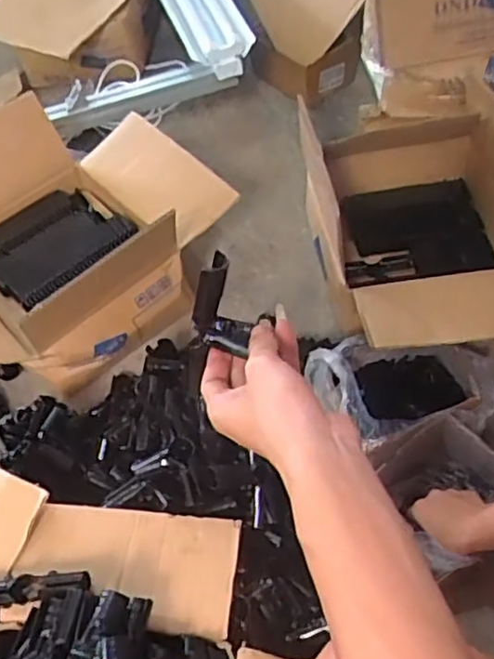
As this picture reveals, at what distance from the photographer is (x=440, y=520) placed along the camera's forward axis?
0.751 meters

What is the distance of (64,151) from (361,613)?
100.5 cm

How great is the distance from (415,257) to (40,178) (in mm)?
650

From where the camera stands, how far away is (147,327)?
3.481 feet

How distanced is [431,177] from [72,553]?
34.43 inches

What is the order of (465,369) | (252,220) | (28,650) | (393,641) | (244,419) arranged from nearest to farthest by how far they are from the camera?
(393,641) → (244,419) → (28,650) → (465,369) → (252,220)

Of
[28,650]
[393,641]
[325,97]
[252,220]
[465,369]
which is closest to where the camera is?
[393,641]

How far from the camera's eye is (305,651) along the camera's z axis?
0.737 meters

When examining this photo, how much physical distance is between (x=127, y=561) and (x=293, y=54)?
1041mm

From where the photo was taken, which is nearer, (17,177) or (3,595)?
(3,595)

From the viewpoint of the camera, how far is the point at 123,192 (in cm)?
119.3

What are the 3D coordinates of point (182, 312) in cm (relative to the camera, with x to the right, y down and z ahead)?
(-10.8, -2.7, 111.8)

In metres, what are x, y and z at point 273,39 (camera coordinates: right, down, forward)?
(0.054, -0.574, 1.342)

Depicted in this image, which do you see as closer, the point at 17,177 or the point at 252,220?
the point at 17,177

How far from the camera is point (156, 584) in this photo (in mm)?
744

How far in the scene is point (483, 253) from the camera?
3.484 ft

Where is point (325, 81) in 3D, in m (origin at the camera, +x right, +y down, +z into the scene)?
(0.168, -0.525, 1.426)

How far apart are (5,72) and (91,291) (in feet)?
2.706

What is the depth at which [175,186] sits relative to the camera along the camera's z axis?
1184 millimetres

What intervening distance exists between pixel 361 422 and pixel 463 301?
0.700ft

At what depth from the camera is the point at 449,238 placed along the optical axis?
106.8cm

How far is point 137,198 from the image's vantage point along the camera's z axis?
1.204 meters
